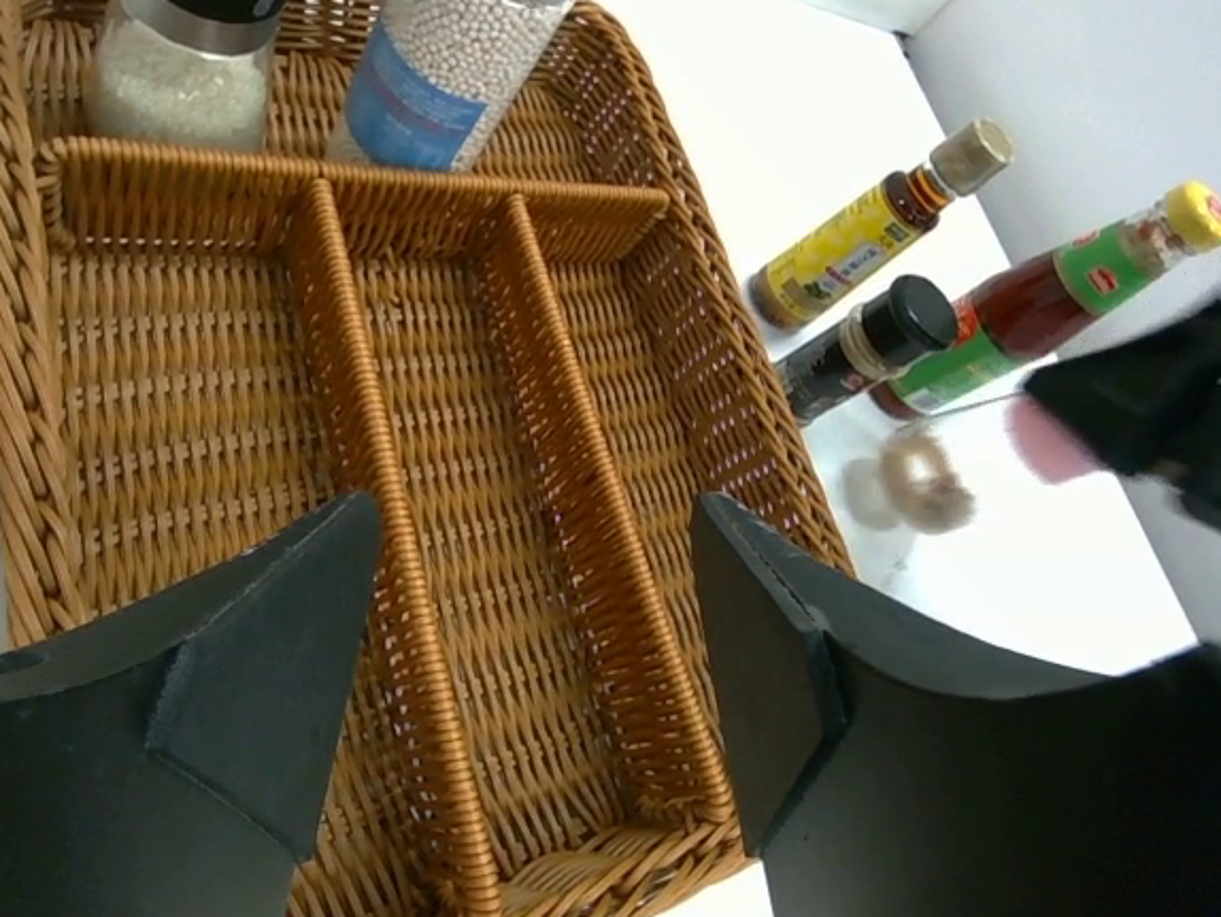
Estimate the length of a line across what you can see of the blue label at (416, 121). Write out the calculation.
Actual span ~ 4.6 cm
Edge pixels: (356, 75), (457, 153)
Span in the image = sqrt((457 - 356)**2 + (153 - 75)**2) = 128 px
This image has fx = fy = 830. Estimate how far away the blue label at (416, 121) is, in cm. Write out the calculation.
Distance = focal length * actual span / span in the image = 830 * 4.6 / 128 = 29.8 cm
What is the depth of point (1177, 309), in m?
0.628
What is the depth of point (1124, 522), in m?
0.597
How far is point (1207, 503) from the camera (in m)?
0.311
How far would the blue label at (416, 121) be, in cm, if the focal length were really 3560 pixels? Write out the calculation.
Distance = focal length * actual span / span in the image = 3560 * 4.6 / 128 = 127.9 cm
